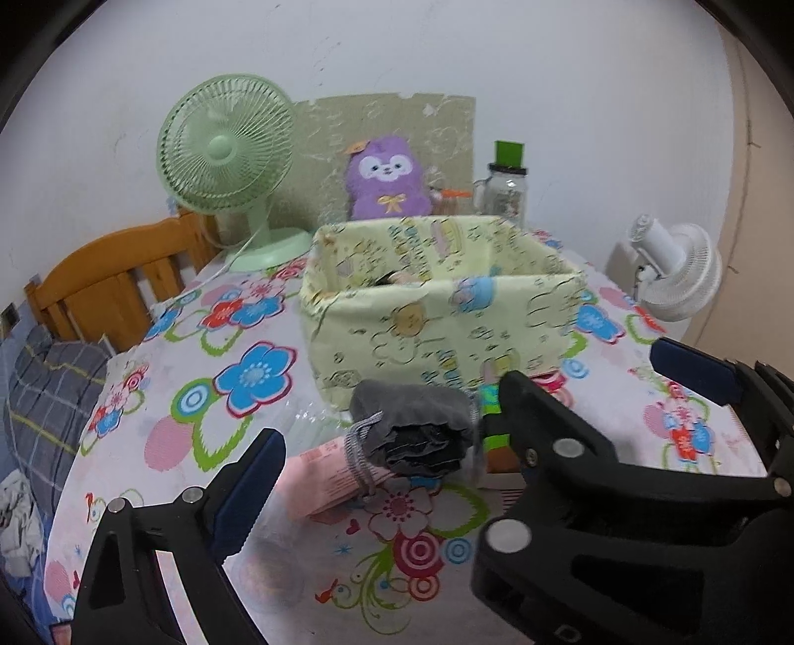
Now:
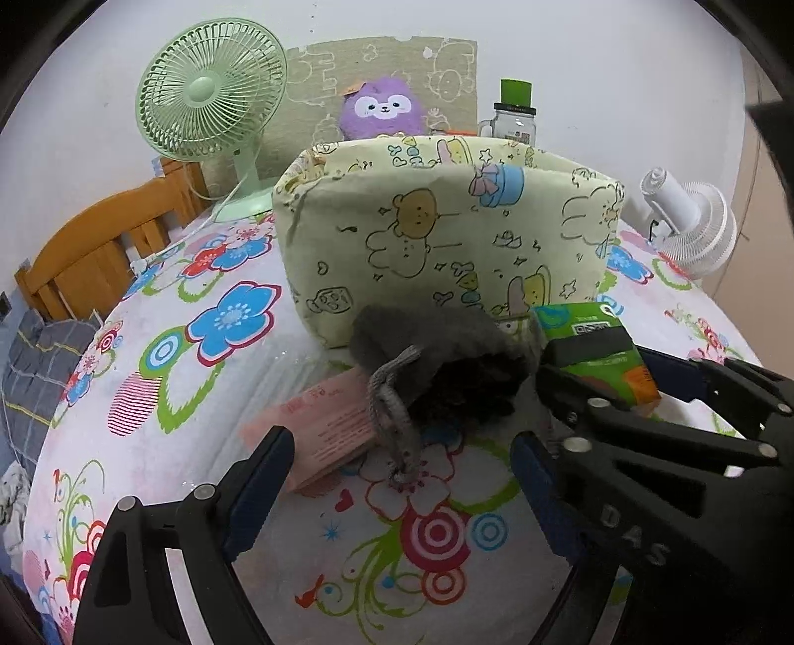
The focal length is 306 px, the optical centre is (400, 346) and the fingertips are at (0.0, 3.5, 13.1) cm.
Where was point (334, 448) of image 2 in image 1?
[341, 487]
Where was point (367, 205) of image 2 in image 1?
[373, 315]
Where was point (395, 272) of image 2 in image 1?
[393, 360]
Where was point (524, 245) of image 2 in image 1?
[495, 336]
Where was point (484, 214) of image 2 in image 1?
[462, 316]
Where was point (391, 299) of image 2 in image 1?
[386, 378]
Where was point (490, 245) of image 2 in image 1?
[466, 338]
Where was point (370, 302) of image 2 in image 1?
[367, 378]
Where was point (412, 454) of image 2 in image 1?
[403, 494]
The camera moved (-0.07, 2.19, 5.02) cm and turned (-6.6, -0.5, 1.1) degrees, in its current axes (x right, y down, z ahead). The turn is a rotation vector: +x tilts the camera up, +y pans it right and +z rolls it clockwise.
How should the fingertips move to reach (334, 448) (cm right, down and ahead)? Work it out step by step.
Match in image 1: (341, 487)
Lens distortion: too large to triangulate
Estimated depth ≈ 11.9 cm
Right of the camera ≈ -2.7 cm
Down from the camera ≈ 4.2 cm
Offset = (right, down, depth) − fingertips = (-2.7, 4.2, 11.9) − (0.0, 3.5, 13.1) = (-2.7, 0.7, -1.2) cm
Would the fingertips close on that exact spot? maybe
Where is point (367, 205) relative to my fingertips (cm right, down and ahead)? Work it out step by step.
Match in image 1: (373, 315)
Lens distortion: too large to triangulate
Estimated depth ≈ 11.7 cm
Right of the camera ≈ -1.4 cm
Down from the camera ≈ -5.9 cm
Offset = (right, down, depth) − fingertips = (-1.4, -5.9, 11.7) − (0.0, 3.5, 13.1) = (-1.4, -9.4, -1.4) cm
Would the fingertips close on that exact spot? no
